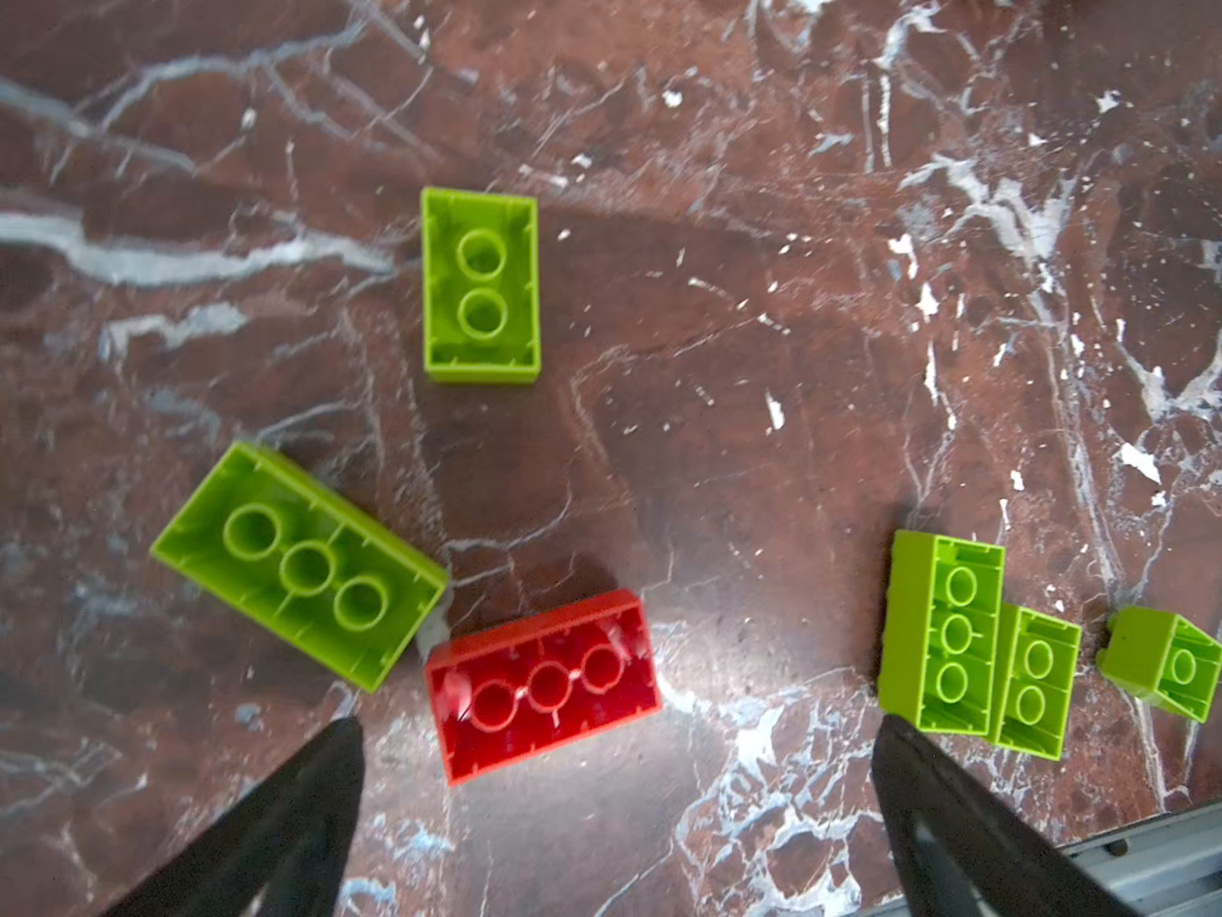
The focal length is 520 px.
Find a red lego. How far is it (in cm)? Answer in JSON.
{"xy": [544, 679], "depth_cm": 15.5}
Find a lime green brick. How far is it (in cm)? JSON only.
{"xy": [1039, 644], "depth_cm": 19.7}
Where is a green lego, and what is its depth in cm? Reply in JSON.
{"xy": [269, 539], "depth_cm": 13.7}
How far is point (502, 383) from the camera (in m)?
0.171
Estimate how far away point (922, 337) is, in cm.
21.1
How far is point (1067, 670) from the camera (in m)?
0.195
